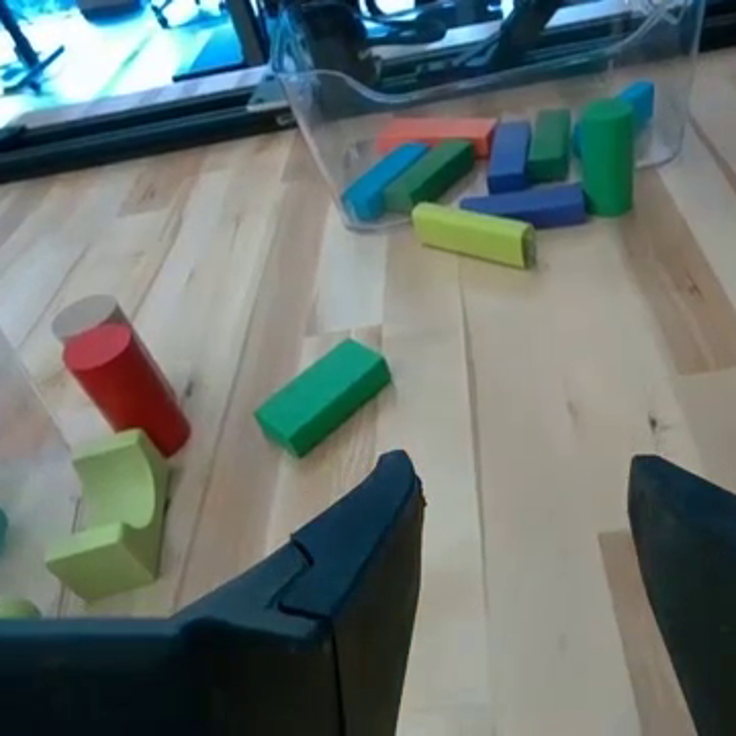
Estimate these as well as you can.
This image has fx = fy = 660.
Picture this frame reflected across its vertical center line. On which side of the green bar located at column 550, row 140, left or right, does the green block located at column 338, row 385 land? Answer in JSON. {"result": "right"}
Moving at the same steady speed straight from the camera, which could the gripper reach first, the red-orange block located at column 428, row 131 or the red cylinder located at column 105, row 356? Answer in JSON. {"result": "the red cylinder"}
Which half of the photo, right or left, would you crop off to get rid of the green bar? Answer in JSON. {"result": "right"}
Subtracting the camera distance of the red-orange block located at column 428, row 131 from that of the red cylinder located at column 105, row 356, is the result negative or positive? Answer in JSON. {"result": "negative"}
Suppose a gust pushed the red-orange block located at column 428, row 131 leftward in the camera's view. Would that bring it nearer to the red cylinder located at column 105, row 356 side to side? Answer in JSON. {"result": "yes"}
